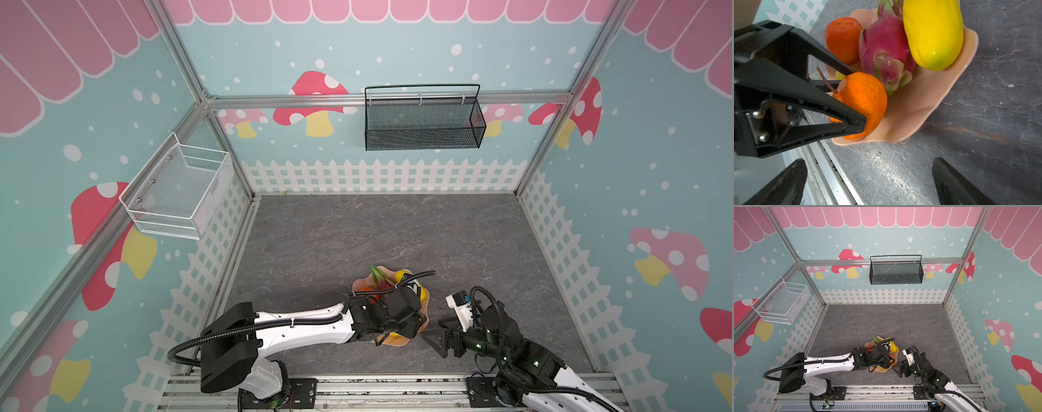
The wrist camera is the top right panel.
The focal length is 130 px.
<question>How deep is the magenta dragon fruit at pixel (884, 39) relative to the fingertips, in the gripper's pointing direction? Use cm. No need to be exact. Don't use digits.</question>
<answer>Eleven centimetres</answer>
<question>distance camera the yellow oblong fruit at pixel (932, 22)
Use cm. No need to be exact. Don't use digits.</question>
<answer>Twelve centimetres</answer>
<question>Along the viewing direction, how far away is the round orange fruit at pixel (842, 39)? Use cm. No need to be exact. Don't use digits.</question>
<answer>Twenty-two centimetres</answer>
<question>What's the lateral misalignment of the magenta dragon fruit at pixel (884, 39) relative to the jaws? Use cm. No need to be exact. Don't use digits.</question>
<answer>Right: two centimetres</answer>
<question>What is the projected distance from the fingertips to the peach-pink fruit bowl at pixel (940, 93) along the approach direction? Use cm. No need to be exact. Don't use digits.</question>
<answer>Six centimetres</answer>
